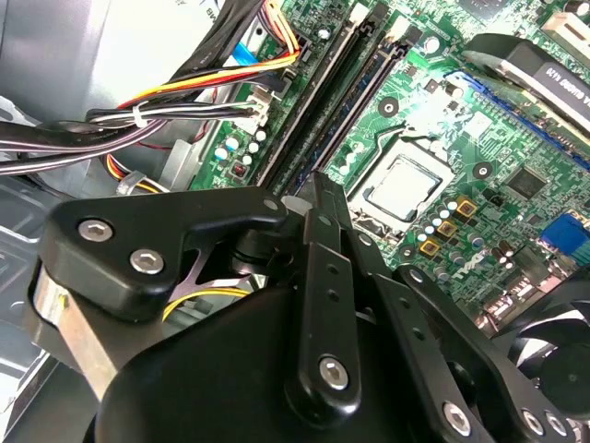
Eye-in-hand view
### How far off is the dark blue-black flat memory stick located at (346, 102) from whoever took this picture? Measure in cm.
The camera is 20.8 centimetres from the dark blue-black flat memory stick located at (346, 102).

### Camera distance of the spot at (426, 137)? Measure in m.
0.222 metres from the camera.

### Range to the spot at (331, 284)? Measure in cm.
It's roughly 8.9 centimetres from the lens.

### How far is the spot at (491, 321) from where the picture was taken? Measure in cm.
About 28.2 centimetres from the camera.

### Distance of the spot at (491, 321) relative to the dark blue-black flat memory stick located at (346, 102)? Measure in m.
About 0.206 metres apart.

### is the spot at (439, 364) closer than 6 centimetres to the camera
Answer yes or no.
No.

